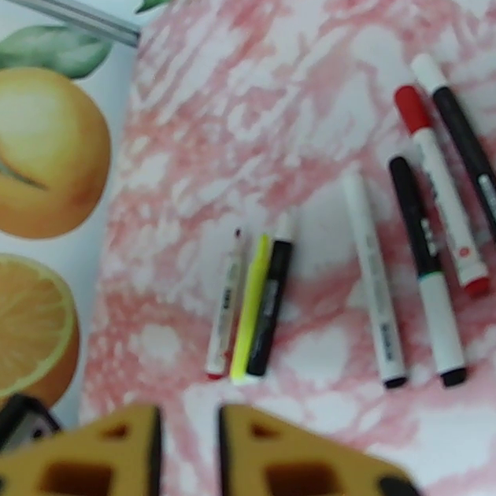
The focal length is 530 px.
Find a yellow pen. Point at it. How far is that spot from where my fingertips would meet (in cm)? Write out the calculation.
Where the fingertips would meet: pixel (206, 431), depth ≈ 9.0 cm
Yellow pen: pixel (258, 268), depth ≈ 40.3 cm
Ahead = object depth − fingertip depth = 40.3 − 9.0 = 31.3 cm
Right of the fingertips ≈ 4.7 cm
Down from the fingertips ≈ 2.7 cm
Straight-line distance = √(ahead² + right² + down²) = √(31.3² + 4.7² + 2.7²) = 31.8 cm
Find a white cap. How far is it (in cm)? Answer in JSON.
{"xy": [426, 69], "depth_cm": 30.4}
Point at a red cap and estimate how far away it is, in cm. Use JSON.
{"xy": [409, 100], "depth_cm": 31.0}
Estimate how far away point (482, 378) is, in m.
0.226
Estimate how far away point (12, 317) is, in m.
0.730
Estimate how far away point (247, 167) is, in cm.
47.6
